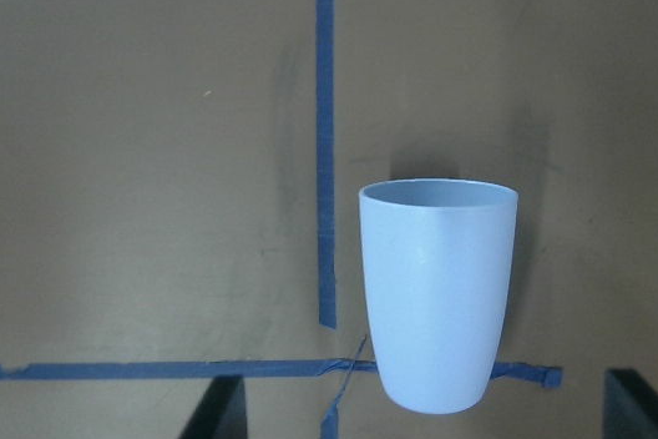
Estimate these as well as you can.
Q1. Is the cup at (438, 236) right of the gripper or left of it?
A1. That's right.

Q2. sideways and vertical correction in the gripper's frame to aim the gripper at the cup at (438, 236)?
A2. Go 1.4 cm right and 2.1 cm up.

